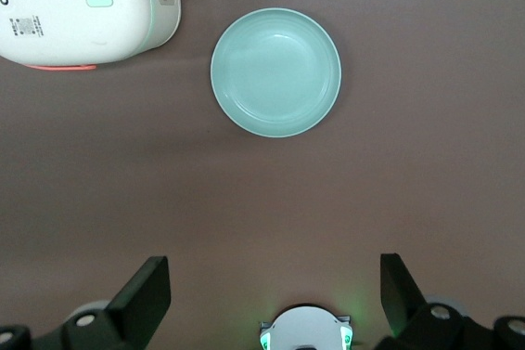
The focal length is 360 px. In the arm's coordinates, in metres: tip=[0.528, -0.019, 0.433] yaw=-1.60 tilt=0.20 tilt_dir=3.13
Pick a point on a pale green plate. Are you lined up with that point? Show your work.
Pale green plate: at (275, 67)
Where the gripper would land: (294, 74)
Error right in the picture: about -0.030 m
Error up in the picture: about 0.012 m
Picture right, in the arm's axes = (cos(yaw), sin(yaw)) = (cos(-1.60), sin(-1.60)) = (-0.029, -1.000)
Picture up, in the arm's axes = (-sin(yaw), cos(yaw)) = (1.000, -0.029)
Move = error right * picture right + error up * picture up = -0.030 * (-0.029, -1.000) + 0.012 * (1.000, -0.029) = (0.013, 0.030) m
Goal = tip + move = (0.528, -0.019) + (0.013, 0.030) = (0.541, 0.011) m
Length of the move = sqrt(0.013^2 + 0.030^2) = 0.033 m
Lined up (within 0.02 m)? 0.033 >= 0.02, so no
